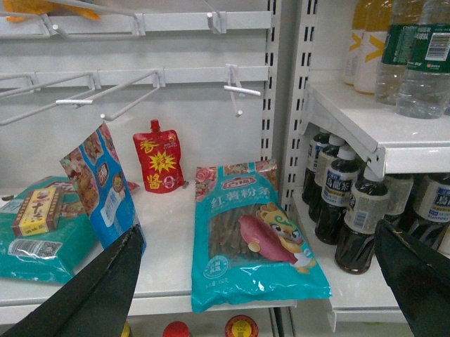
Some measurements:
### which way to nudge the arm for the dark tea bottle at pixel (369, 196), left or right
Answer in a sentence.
With the gripper as reference, the dark tea bottle at pixel (369, 196) sits to the right.

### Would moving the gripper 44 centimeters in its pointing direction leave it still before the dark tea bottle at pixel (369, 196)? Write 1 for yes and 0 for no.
0

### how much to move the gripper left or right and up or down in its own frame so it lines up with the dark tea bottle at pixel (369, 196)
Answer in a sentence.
The in-plane displacement from the gripper axis to the dark tea bottle at pixel (369, 196) amounts to 21.5 centimeters to the right and 18.9 centimeters down.

